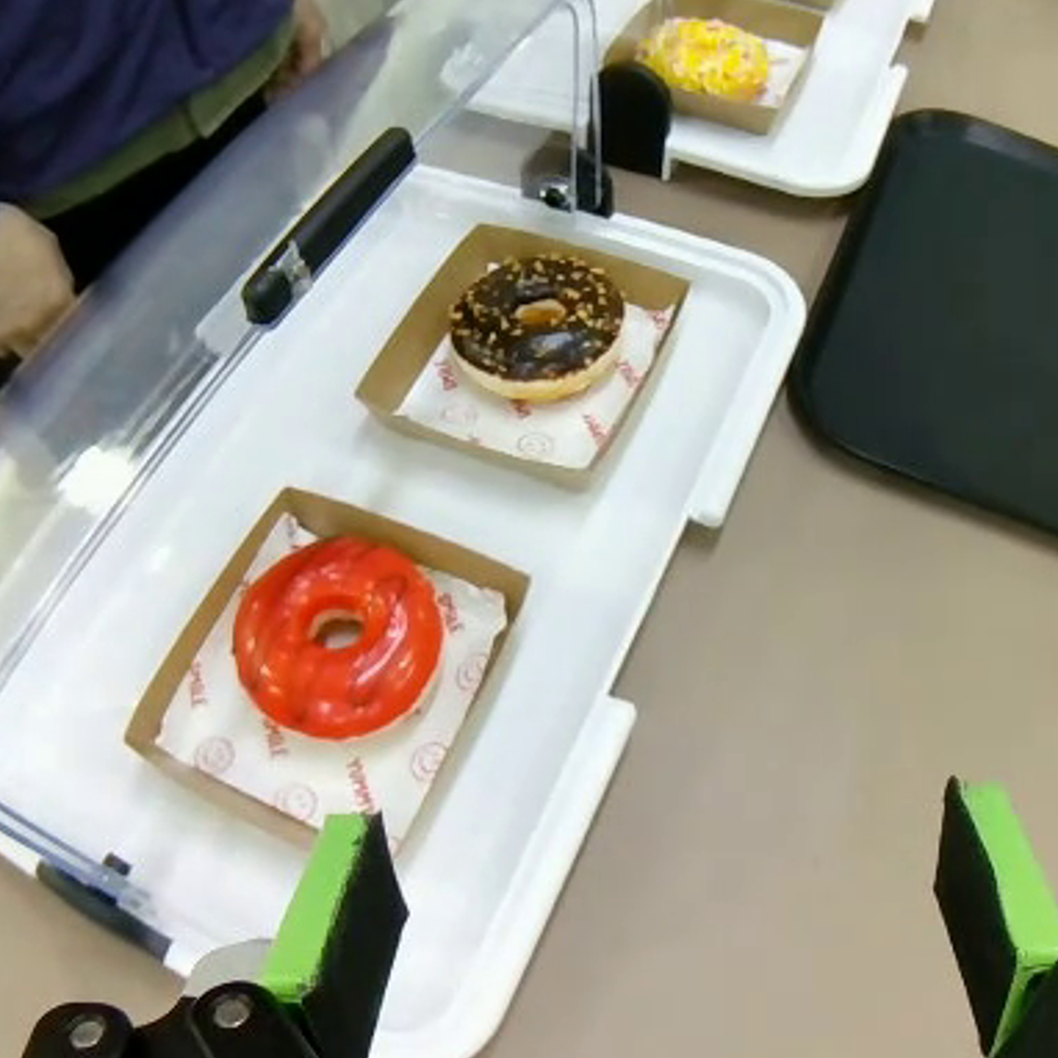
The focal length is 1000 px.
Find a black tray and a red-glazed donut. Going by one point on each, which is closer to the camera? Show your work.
Black tray: pixel (1012, 350), depth ≈ 55.6 cm
Red-glazed donut: pixel (322, 691), depth ≈ 39.9 cm
Compare the depths: 39.9 < 55.6
Answer: red-glazed donut
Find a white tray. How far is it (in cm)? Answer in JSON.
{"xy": [494, 843], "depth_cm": 39.6}
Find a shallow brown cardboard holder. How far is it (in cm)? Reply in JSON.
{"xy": [322, 516], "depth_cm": 46.0}
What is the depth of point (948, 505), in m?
0.495
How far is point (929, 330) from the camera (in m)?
0.562
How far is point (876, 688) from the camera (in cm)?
44.1
